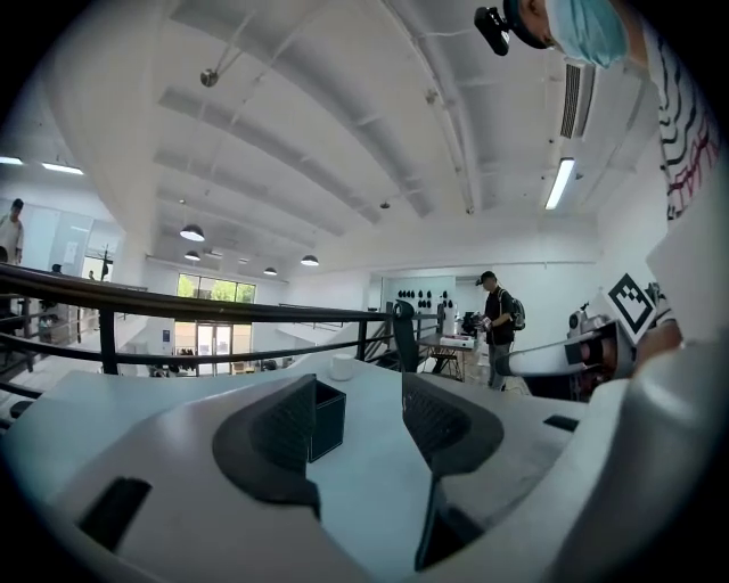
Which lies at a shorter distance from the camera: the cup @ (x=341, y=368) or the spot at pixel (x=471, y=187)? The cup @ (x=341, y=368).
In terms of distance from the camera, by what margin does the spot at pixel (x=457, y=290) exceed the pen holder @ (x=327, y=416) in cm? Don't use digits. Five hundred fifty-three centimetres.
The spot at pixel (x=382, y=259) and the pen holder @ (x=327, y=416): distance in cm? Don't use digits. Five hundred twenty centimetres.
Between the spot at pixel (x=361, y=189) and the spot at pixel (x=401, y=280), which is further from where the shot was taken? The spot at pixel (x=401, y=280).
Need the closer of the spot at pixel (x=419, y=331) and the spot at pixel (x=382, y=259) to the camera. The spot at pixel (x=419, y=331).
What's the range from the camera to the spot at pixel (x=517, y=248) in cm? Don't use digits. Three hundred fourteen centimetres.
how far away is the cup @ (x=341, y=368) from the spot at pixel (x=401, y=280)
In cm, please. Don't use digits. Six hundred thirty-four centimetres.
